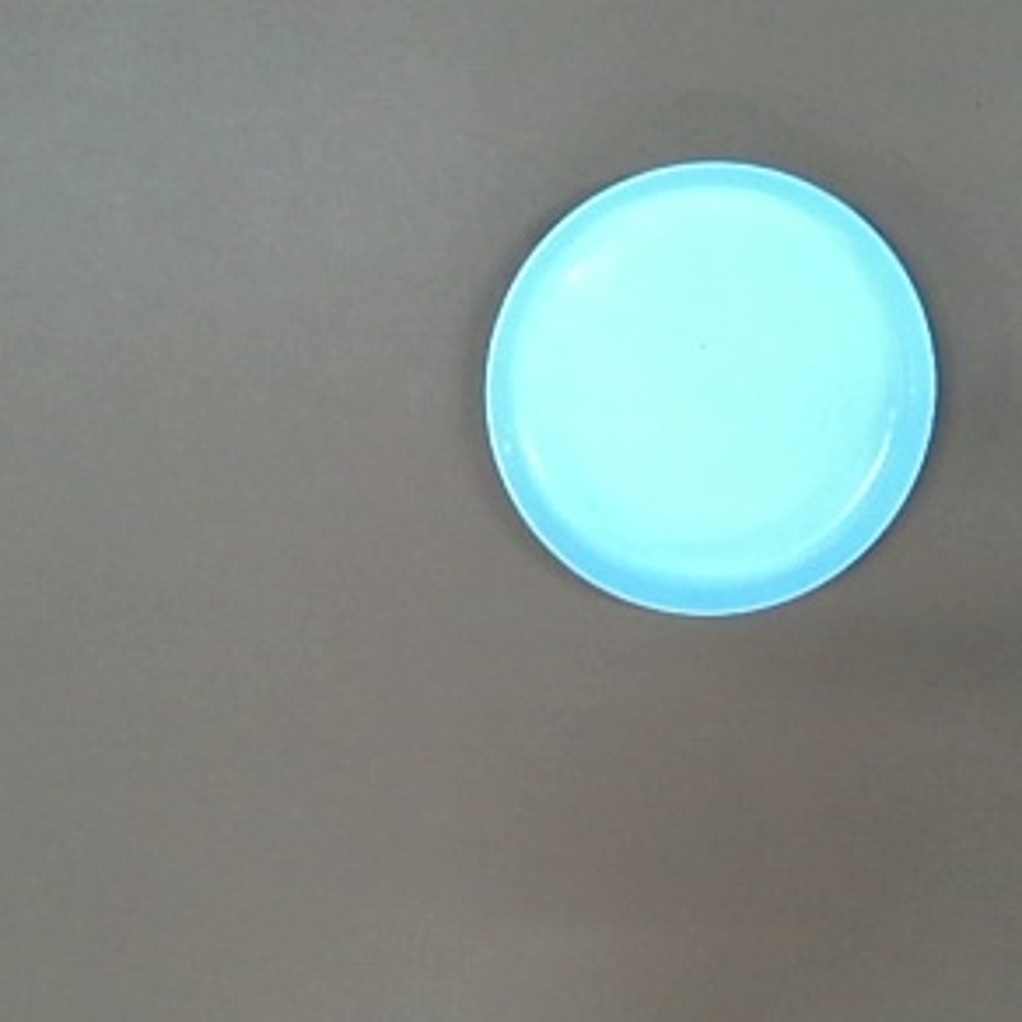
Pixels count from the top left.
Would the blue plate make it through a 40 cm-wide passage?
yes
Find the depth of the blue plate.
56.7 cm
